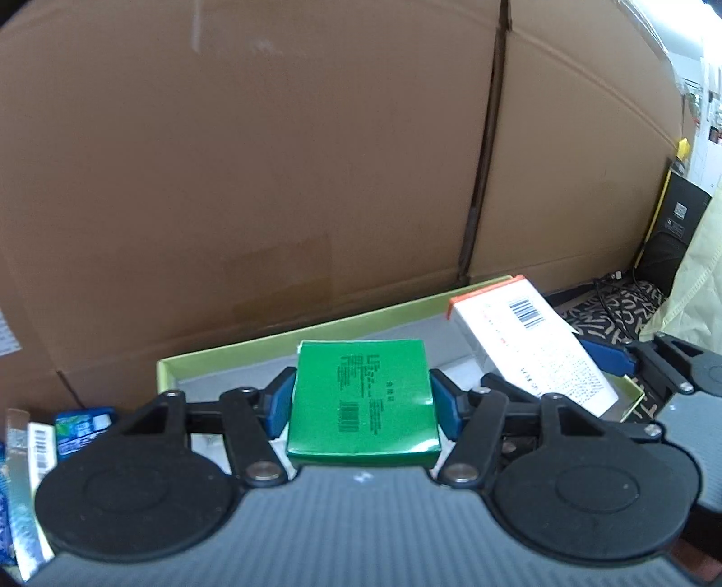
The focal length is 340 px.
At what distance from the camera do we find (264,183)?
0.169m

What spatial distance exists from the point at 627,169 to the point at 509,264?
296mm

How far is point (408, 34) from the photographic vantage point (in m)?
0.152

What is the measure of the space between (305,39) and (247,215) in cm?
10.2

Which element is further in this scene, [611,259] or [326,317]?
[611,259]

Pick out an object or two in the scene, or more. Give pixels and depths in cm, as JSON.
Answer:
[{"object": "lime-green tray", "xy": [253, 350], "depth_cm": 21.2}, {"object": "cardboard wall", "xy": [316, 158], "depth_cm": 17.5}, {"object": "green box", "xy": [363, 407], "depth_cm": 11.0}]

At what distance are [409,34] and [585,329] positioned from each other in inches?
16.45

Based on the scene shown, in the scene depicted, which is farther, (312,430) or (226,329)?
(226,329)

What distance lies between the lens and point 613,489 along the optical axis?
4.5 centimetres

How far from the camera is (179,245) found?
16.3cm

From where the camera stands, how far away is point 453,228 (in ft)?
0.830

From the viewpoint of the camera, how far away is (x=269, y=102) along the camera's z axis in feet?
0.476

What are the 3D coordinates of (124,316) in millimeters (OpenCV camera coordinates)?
(-143, 12, 164)

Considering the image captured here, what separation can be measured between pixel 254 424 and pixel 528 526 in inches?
2.64

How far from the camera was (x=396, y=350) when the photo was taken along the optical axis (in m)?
0.131

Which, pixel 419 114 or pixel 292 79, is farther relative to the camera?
pixel 419 114

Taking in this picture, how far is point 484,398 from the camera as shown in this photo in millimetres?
91

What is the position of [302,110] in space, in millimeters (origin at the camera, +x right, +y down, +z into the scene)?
(-32, -98, 156)
